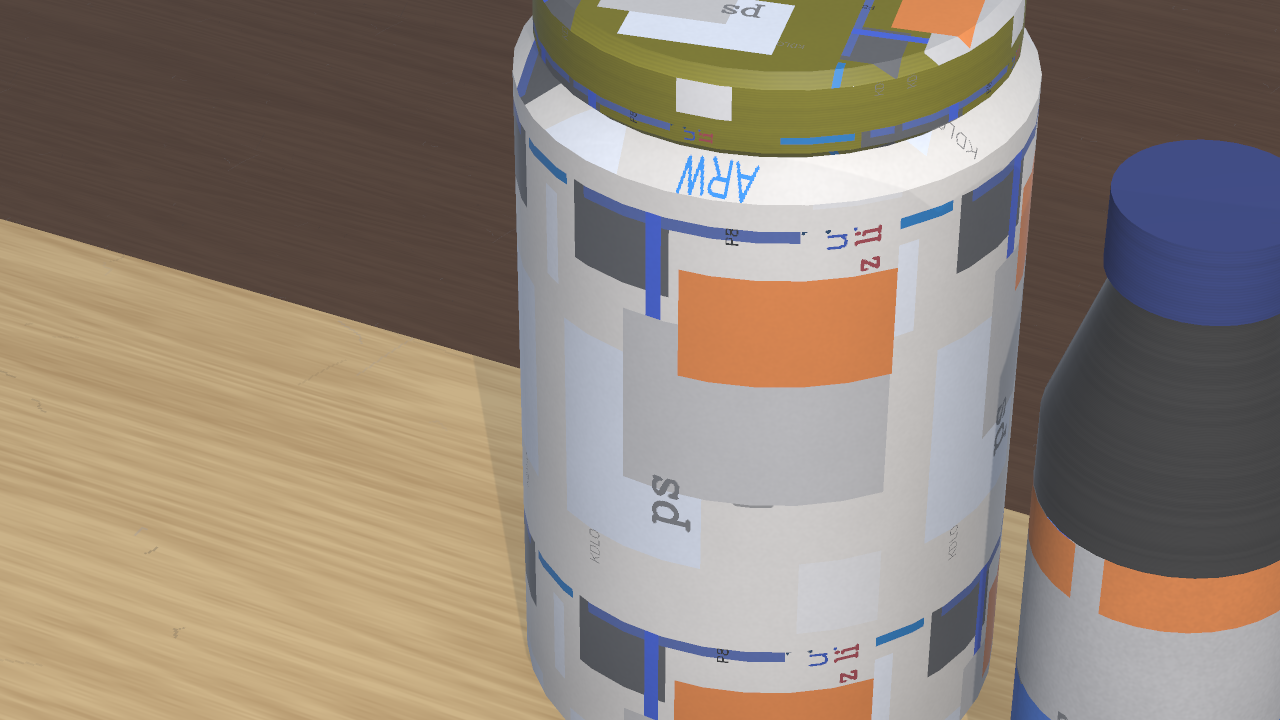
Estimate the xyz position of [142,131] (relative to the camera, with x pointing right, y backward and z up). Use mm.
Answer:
(-363, -2326, 167)

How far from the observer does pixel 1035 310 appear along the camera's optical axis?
2.143 m

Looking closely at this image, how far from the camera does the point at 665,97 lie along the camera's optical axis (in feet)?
1.561

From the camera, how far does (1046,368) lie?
2.090m

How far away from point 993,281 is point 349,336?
0.199 meters

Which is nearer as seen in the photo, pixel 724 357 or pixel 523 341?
pixel 724 357

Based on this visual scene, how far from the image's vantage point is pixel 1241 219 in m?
0.460

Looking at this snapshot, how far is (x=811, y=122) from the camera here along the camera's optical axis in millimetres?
473

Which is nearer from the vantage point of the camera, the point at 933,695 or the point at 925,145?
the point at 925,145

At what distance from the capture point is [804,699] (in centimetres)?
53.6

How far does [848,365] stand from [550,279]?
0.051 metres

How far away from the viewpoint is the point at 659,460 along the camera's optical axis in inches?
20.13

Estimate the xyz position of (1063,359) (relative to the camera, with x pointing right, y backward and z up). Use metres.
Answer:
(0.065, -0.488, 0.000)

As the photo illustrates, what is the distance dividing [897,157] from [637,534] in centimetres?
8.2

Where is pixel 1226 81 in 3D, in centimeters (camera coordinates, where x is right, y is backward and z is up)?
(43.9, -238.6, 20.8)

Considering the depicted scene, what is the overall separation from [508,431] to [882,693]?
12.8 centimetres

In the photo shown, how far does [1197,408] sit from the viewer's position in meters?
0.467

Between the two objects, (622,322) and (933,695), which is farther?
(933,695)

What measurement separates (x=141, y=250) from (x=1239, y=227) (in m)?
1.796

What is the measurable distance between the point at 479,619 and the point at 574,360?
96 mm

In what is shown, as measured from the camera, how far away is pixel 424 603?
59.8 cm
